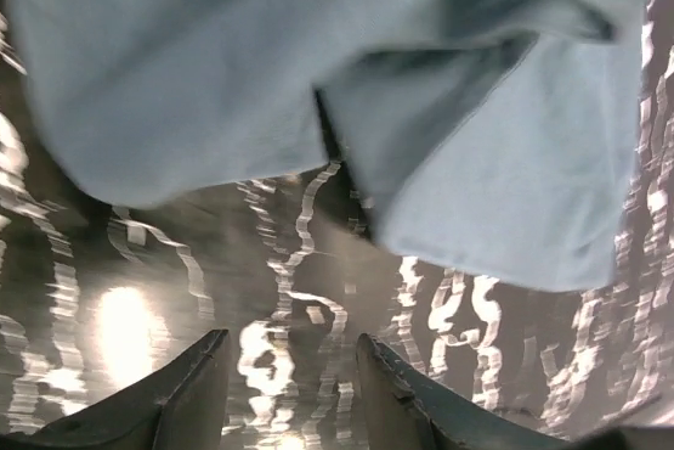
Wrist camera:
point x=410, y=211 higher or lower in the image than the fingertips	Higher
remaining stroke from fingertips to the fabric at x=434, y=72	0.148 metres
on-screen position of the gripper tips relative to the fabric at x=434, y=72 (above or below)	Below
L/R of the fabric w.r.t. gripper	Right
